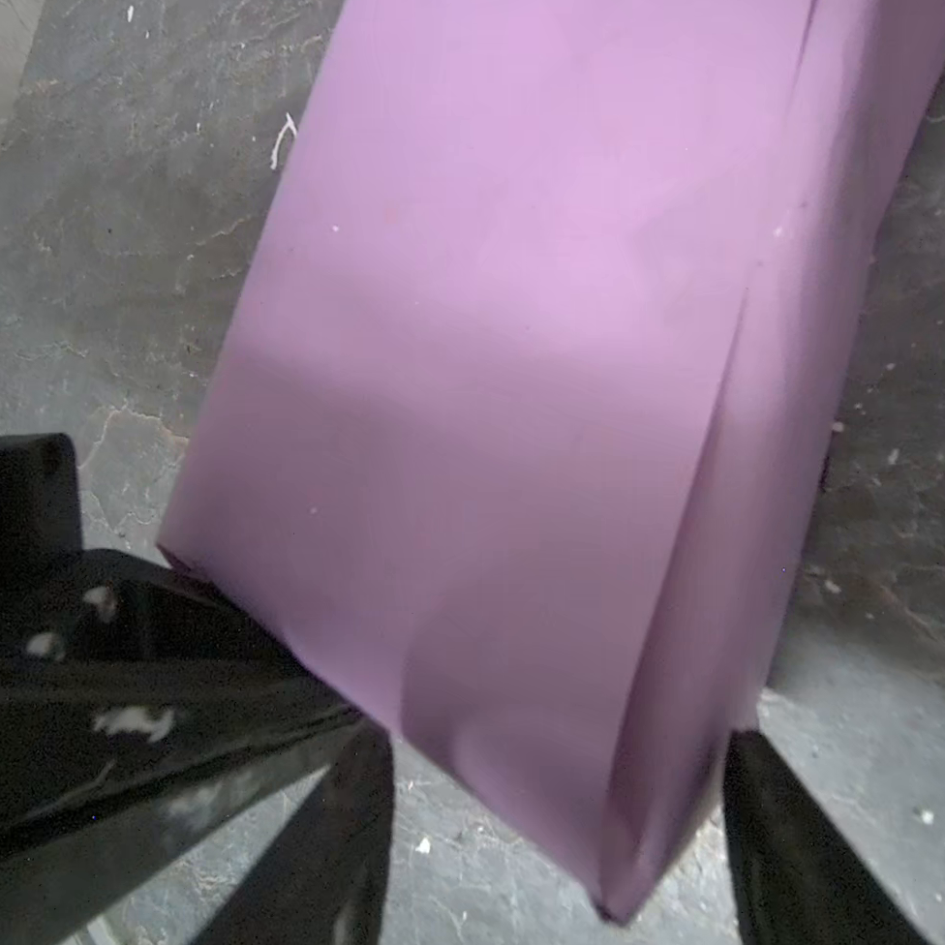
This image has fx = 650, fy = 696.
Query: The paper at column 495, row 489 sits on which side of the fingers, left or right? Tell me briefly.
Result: Going by the photo, left.
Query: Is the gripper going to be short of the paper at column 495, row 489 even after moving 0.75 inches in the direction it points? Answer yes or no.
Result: yes
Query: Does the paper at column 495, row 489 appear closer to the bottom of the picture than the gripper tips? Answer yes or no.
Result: No.
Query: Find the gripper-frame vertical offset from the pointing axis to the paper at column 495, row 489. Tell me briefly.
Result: You'd move 0.9 inches up.
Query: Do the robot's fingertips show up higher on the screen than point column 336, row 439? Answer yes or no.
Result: No.
